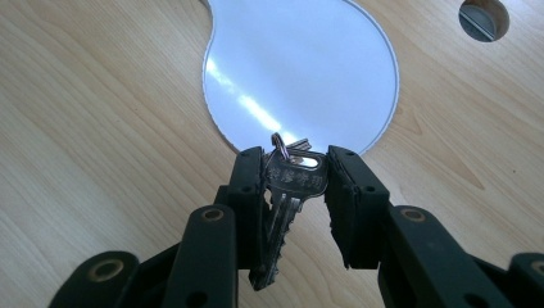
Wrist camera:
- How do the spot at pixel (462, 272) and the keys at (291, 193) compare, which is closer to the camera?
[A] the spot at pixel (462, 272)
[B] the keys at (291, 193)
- A
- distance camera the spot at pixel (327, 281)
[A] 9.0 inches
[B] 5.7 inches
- A
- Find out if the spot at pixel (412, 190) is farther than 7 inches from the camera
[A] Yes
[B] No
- A
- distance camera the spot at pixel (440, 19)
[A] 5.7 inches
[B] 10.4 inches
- B
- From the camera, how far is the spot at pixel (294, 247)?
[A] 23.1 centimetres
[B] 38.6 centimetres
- A
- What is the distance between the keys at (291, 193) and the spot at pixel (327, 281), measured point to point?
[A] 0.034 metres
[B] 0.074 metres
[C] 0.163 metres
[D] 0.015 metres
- C
